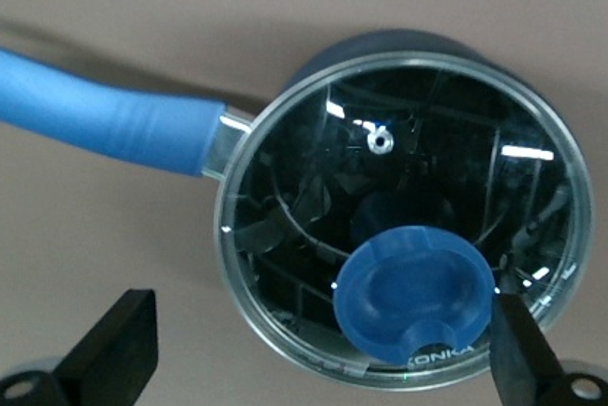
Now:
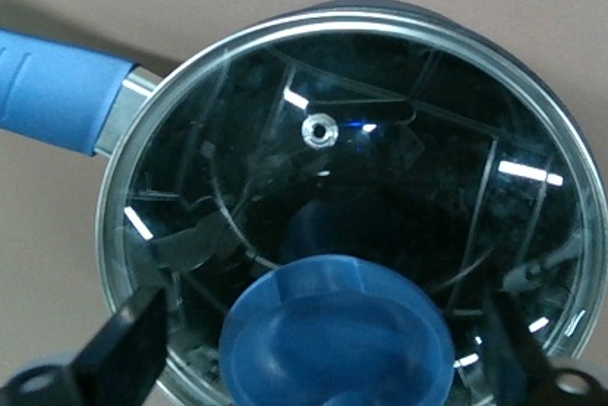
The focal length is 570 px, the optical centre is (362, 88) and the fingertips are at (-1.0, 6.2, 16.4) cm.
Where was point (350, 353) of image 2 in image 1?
[422, 292]
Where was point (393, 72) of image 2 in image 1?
[419, 89]
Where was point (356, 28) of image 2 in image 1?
[394, 61]
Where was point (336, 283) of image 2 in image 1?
[412, 244]
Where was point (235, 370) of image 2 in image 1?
[346, 312]
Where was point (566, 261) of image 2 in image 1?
[555, 215]
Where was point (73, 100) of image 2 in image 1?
[189, 137]
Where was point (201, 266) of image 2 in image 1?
[273, 248]
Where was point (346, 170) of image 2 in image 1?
[394, 167]
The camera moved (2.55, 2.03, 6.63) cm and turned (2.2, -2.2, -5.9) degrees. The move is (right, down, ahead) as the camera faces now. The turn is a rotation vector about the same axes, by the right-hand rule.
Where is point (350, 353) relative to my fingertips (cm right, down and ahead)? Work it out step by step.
Same point in image 1: (422, 292)
Lens distortion: small
With the camera's turn undone = (422, 292) rotated by (-2.2, 2.2, 5.9) degrees = (422, 324)
Parallax in x = 422 - 350 = 72 px
Pixels from centre = 422 - 362 = 60 px
Depth = (focal length * move right - pixels from centre * move ahead) / parallax = (570 * 2.55 - 60 * 6.63) / 72 = (1453.5 - 397.8) / 72 = 1055.7 / 72 = 14.7 cm
Right of the camera = (x - centre x) * depth / focal length = (350 - 362) * 14.7 / 570 = -0.3 cm
Down from the camera = (y - centre y) * depth / focal length = (353 - 88) * 14.7 / 570 = 6.8 cm
Offset = (right, down, depth) - fingertips = (-0.3, 6.8, 14.7) - (-1.0, 6.2, 16.4) = (0.7, 0.6, -1.7) cm
Between the fingers? yes
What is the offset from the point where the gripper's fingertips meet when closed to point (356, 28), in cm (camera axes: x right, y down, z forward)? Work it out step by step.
Same point in image 1: (394, 61)
Lens distortion: small
With the camera's turn undone = (394, 61) rotated by (-2.2, 2.2, 5.9) degrees = (417, 87)
Parallax in x = 417 - 356 = 61 px
Pixels from centre = 417 - 362 = 55 px
Depth = (focal length * move right - pixels from centre * move ahead) / parallax = (570 * 2.55 - 55 * 6.63) / 61 = (1453.5 - 364.65) / 61 = 1088.85 / 61 = 17.8 cm
Right of the camera = (x - centre x) * depth / focal length = (356 - 362) * 17.8 / 570 = -0.2 cm
Down from the camera = (y - centre y) * depth / focal length = (28 - 88) * 17.8 / 570 = -1.9 cm
Offset = (right, down, depth) - fingertips = (-0.2, -1.9, 17.8) - (-1.0, 6.2, 16.4) = (0.8, -8.1, 1.4) cm
Between the fingers? no
